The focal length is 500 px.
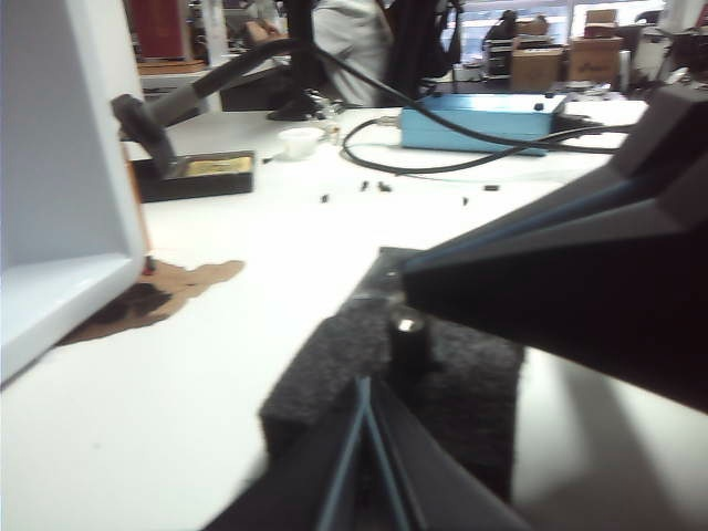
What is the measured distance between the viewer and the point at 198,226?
13.58 inches

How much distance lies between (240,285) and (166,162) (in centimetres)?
19.6

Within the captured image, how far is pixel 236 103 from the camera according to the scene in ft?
4.620

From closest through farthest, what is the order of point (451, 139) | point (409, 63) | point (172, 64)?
point (451, 139) < point (172, 64) < point (409, 63)

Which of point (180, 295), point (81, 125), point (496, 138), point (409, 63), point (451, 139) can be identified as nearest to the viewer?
point (81, 125)

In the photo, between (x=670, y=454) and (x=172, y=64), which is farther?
(x=172, y=64)

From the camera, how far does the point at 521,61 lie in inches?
203.86

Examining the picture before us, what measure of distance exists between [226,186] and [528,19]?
6238mm

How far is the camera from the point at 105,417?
0.625 feet

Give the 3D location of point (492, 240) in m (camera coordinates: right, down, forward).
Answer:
(0.028, -0.006, 0.108)

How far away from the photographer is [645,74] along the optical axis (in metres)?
4.619

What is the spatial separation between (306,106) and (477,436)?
0.562m

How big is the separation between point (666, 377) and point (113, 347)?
0.701ft

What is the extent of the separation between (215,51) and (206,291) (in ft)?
4.484

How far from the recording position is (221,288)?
0.875 feet

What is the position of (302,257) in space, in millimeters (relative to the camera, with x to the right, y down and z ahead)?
(-36, -6, 294)

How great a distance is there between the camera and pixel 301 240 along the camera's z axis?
31.4 centimetres

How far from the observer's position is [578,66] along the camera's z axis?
494.5 cm

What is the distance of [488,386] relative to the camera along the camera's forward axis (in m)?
0.140

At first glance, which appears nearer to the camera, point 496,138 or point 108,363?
point 108,363

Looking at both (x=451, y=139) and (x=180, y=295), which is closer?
(x=180, y=295)

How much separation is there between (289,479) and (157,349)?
0.182m

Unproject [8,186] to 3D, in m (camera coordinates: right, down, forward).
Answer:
(-0.163, -0.037, 0.231)
